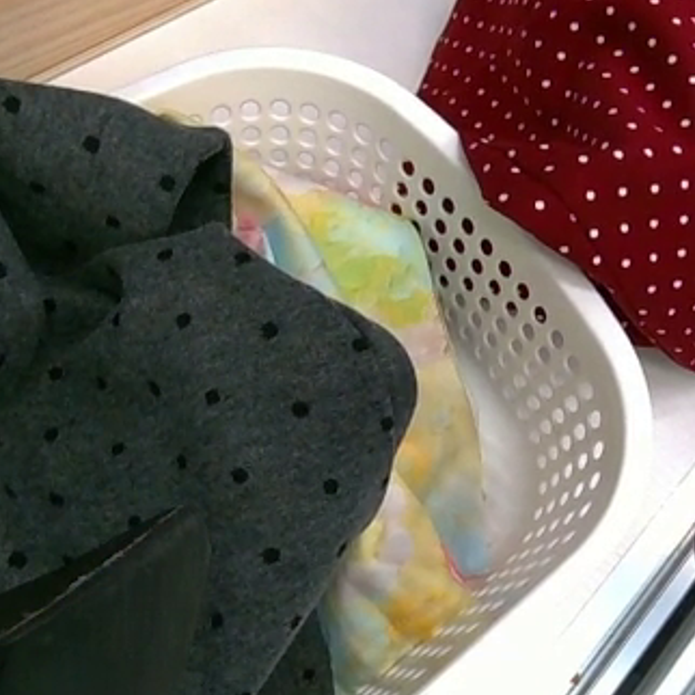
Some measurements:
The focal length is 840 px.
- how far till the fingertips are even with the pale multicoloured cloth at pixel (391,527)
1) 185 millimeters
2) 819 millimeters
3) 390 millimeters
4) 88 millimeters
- 4
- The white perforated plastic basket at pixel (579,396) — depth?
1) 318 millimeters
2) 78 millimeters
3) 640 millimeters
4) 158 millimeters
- 1
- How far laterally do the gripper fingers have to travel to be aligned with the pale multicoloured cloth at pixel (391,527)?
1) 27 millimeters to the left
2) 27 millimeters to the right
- 1
